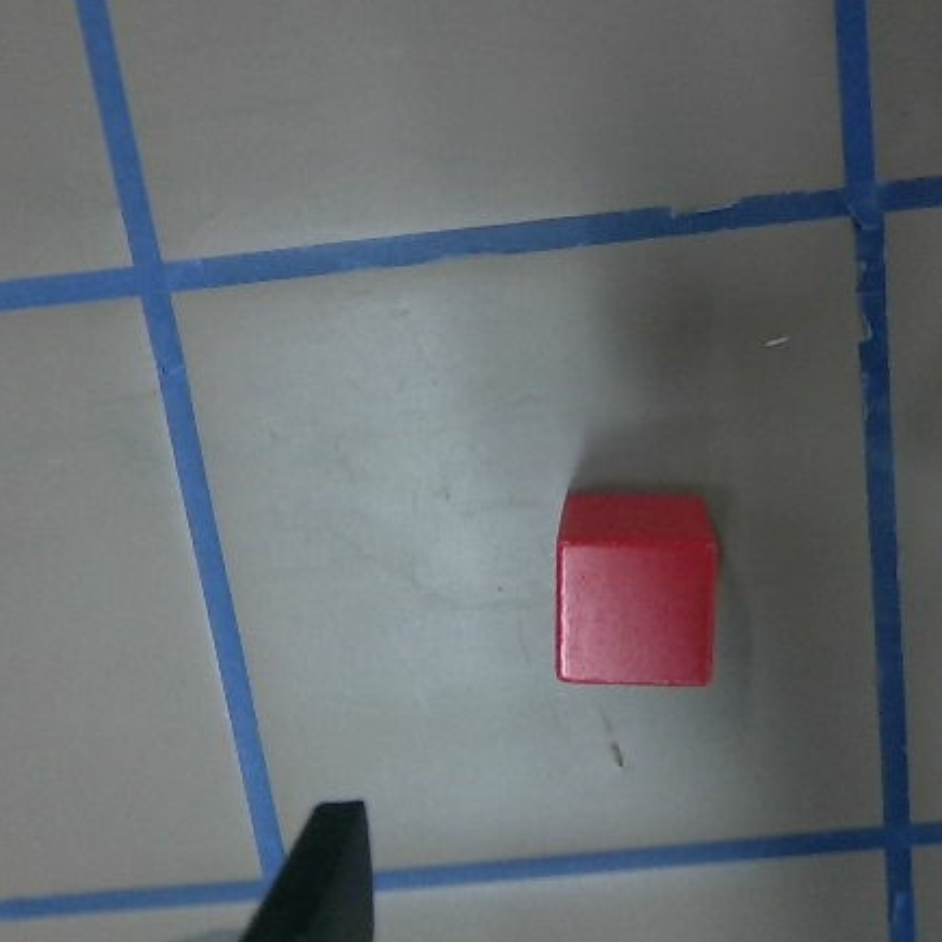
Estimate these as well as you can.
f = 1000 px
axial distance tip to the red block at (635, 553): 5.8 inches.
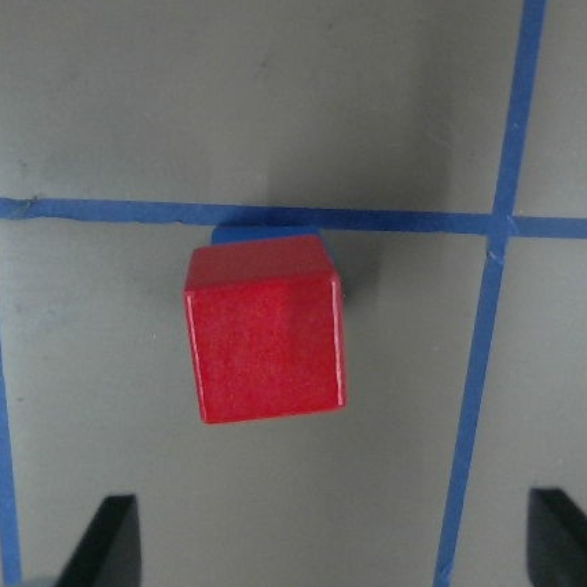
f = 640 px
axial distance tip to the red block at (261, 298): 1.9 inches.
